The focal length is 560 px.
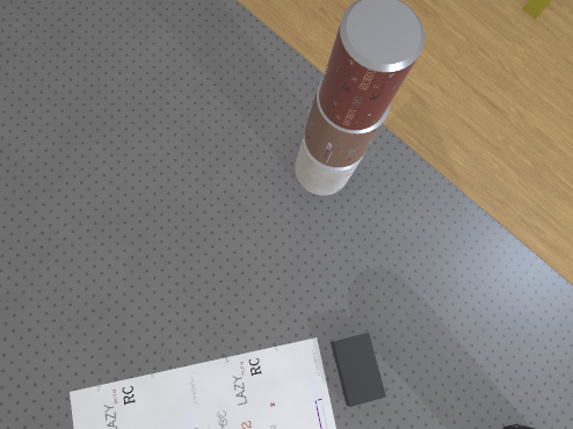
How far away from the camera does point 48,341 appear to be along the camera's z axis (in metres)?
0.669

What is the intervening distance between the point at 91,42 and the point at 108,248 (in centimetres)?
28.8

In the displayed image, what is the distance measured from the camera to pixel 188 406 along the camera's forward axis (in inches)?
26.16

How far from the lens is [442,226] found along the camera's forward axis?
745mm

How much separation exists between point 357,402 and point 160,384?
234mm

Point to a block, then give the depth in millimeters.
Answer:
(357, 370), 666 millimeters

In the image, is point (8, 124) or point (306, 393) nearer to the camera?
point (306, 393)

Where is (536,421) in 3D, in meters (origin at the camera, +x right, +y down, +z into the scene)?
(0.314, 0.260, 0.694)

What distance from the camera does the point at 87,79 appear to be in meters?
0.753

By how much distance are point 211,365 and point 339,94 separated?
0.376 meters

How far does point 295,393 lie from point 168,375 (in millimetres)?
153

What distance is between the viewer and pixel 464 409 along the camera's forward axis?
69.0cm

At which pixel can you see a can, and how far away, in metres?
(369, 60), 0.411 metres

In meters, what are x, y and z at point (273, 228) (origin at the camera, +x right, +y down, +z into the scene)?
(-0.017, 0.019, 0.725)

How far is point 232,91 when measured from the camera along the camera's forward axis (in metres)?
0.767

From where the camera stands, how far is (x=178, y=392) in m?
0.667

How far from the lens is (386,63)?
0.412m
